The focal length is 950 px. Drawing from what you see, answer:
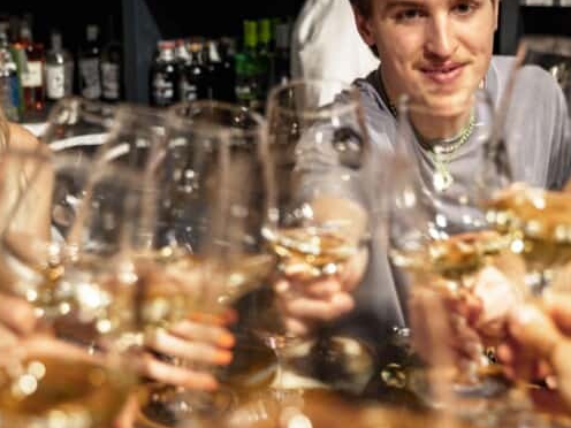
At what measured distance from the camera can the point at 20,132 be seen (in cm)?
227

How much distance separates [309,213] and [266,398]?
32cm

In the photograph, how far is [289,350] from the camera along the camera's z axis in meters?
0.66

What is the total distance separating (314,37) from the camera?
2829mm

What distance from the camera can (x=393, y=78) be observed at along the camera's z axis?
200 centimetres

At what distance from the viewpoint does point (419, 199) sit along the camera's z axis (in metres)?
0.98

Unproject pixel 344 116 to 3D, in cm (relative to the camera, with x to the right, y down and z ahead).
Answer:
(6, -11, 102)

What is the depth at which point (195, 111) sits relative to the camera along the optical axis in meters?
1.25

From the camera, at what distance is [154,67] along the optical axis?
133 inches

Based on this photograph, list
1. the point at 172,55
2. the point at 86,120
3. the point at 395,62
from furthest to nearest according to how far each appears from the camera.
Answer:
the point at 172,55 > the point at 395,62 > the point at 86,120

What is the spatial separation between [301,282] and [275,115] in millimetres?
372

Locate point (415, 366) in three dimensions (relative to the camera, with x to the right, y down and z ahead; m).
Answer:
(0.08, 0.10, 0.59)

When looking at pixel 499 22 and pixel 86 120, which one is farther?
pixel 499 22

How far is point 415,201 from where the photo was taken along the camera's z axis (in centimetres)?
95

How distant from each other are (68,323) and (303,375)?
0.19 metres

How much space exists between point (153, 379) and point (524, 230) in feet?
1.36

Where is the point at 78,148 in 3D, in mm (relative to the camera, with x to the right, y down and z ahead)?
(-238, -75, 1114)

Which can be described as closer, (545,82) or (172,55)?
(545,82)

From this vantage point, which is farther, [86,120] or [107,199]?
[86,120]

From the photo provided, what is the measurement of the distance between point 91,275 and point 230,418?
0.23m

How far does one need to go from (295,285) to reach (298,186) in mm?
194

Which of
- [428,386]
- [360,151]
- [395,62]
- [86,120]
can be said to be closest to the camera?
[428,386]

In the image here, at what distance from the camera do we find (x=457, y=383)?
77 cm
